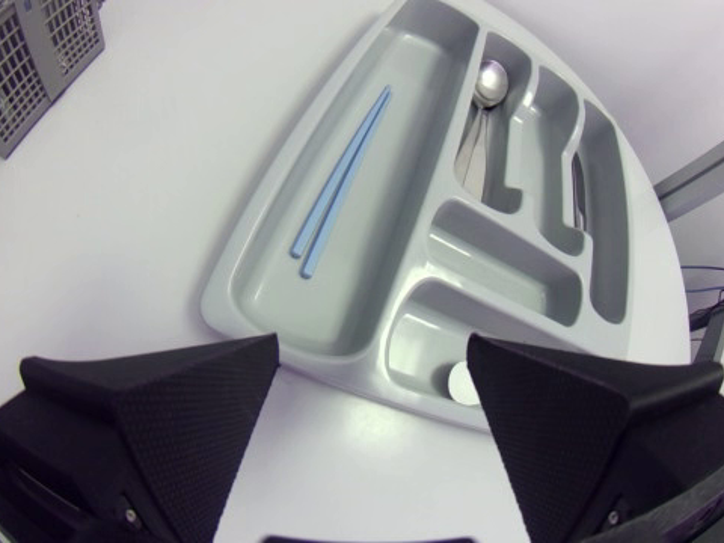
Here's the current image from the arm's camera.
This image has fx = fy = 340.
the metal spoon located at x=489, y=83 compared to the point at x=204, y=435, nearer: the point at x=204, y=435
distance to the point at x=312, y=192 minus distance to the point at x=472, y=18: -0.047 meters
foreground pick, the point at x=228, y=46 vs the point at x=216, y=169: the point at x=216, y=169
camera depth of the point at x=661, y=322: 0.301 meters
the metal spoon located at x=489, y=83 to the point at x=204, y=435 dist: 0.348 meters
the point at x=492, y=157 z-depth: 0.271 meters
